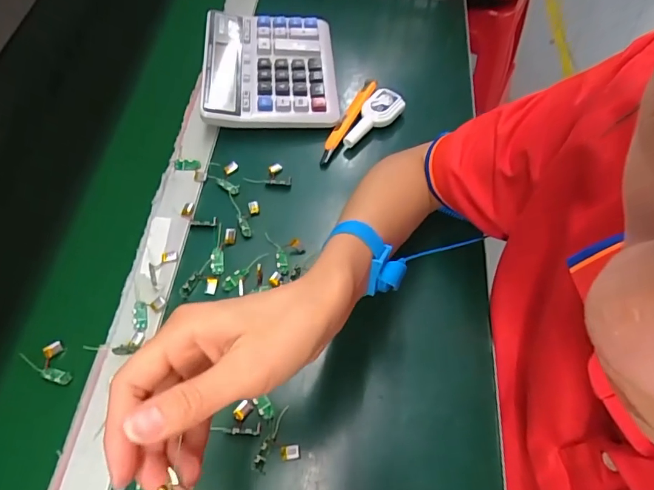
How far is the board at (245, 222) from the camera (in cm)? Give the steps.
Opposite edges: (255, 201), (244, 237)
Real size: about 4.0 cm
Apparent size = sqrt((255 - 244)^2 + (237 - 201)^2) = 38 px
Focal length: about 460 px
Distance = focal length * real size / apparent size = 460 * 4.0 / 38 = 48.4 cm
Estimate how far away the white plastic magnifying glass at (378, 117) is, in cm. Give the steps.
Opposite edges: (398, 93), (344, 147)
Real size: about 8.9 cm
Apparent size = sqrt((398 - 344)^2 + (147 - 93)^2) = 76 px
Distance = focal length * real size / apparent size = 460 * 8.9 / 76 = 53.9 cm
